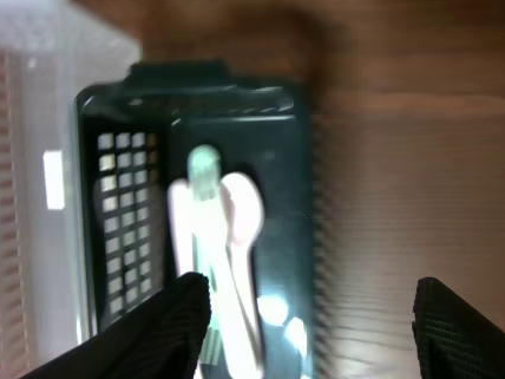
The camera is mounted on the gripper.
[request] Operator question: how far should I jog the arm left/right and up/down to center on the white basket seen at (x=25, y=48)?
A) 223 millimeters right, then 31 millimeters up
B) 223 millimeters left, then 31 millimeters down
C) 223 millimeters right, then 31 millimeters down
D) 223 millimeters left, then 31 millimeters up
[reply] D) 223 millimeters left, then 31 millimeters up
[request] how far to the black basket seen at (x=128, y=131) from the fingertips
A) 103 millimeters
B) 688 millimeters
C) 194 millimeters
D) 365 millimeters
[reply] C) 194 millimeters
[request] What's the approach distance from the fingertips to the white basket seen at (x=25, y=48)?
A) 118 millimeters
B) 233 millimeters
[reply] B) 233 millimeters
